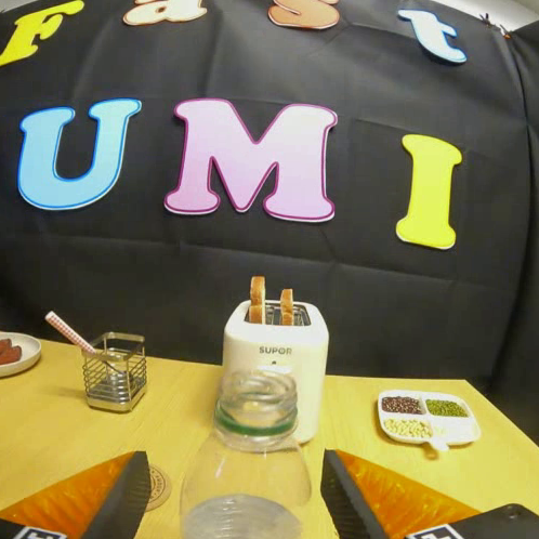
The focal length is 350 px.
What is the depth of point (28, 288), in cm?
74.4
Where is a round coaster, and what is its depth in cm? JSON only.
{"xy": [161, 484], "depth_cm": 29.4}
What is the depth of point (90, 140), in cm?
65.7
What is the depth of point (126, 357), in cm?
44.0
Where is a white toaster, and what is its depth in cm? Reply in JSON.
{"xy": [262, 345], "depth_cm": 36.1}
